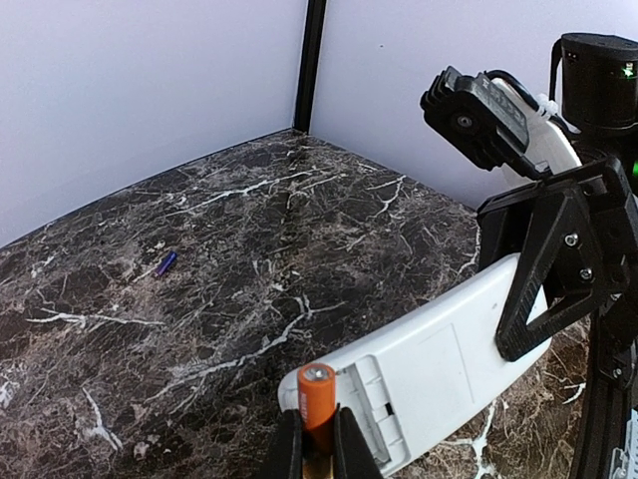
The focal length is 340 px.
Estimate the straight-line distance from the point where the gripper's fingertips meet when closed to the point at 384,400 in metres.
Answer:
0.028

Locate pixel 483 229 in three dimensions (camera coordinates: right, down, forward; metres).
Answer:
(0.097, -0.007, 0.174)

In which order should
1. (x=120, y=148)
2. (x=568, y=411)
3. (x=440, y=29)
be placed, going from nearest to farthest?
(x=568, y=411), (x=120, y=148), (x=440, y=29)

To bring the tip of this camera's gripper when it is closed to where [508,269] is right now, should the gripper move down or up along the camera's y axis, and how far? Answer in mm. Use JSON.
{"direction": "up", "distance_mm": 41}

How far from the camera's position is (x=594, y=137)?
162 mm

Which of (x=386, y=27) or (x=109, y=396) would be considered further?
(x=386, y=27)

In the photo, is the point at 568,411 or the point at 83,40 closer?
the point at 568,411

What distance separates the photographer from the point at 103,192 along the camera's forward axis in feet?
1.626

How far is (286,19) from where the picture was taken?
635mm

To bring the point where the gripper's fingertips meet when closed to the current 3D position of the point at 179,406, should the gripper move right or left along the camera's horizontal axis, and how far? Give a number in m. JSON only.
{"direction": "left", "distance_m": 0.114}

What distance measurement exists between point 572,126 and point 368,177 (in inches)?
17.70

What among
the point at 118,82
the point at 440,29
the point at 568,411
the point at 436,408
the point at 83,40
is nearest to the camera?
the point at 436,408

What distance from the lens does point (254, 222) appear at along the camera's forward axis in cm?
47.1

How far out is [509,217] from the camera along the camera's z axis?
0.163m

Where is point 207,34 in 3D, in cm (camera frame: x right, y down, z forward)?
(-18.3, -36.6, 51.4)

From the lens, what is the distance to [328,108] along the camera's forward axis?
793 mm

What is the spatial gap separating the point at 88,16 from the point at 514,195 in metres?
0.544

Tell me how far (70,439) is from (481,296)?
31.7 centimetres

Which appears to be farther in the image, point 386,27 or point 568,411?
point 386,27

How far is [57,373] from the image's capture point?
0.247 meters

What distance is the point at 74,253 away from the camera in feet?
1.222

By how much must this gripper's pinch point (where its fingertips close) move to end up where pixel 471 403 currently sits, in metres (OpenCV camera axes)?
(0.062, 0.012, 0.025)

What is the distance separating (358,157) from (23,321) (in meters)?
0.638

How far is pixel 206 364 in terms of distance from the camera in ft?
0.957

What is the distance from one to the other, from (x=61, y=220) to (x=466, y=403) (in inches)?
21.31

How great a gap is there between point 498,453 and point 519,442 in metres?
0.029

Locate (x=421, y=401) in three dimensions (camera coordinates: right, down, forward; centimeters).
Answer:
(4.0, 5.8, 11.1)
